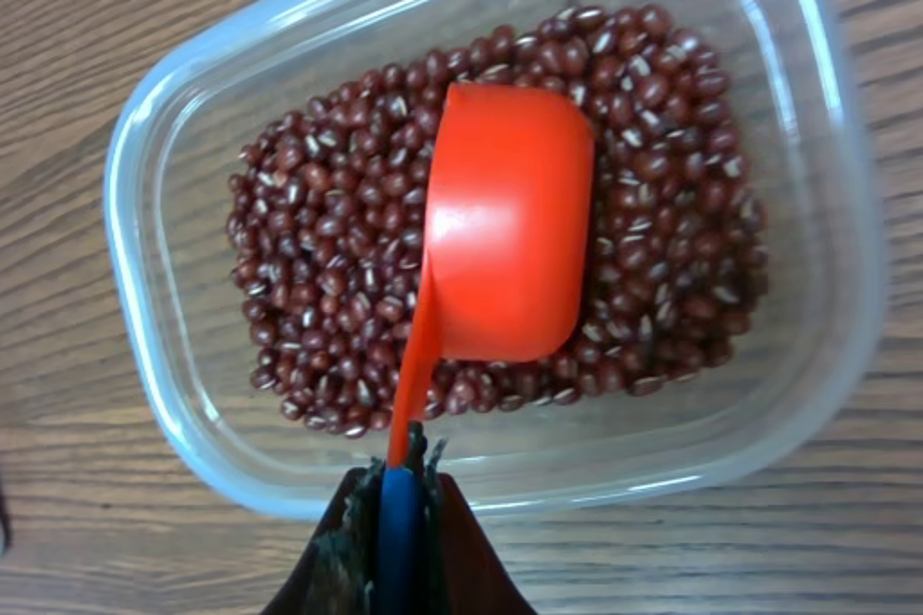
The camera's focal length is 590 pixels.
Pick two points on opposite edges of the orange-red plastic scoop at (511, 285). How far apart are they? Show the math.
Actual size ≈ 3.5 cm
Edge pixels: (422, 271), (579, 296)
Size in pixels = √((579 − 422)² + (296 − 271)²) = 159 px
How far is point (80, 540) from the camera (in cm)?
26.4
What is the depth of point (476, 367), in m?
0.151
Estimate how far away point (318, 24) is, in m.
0.200
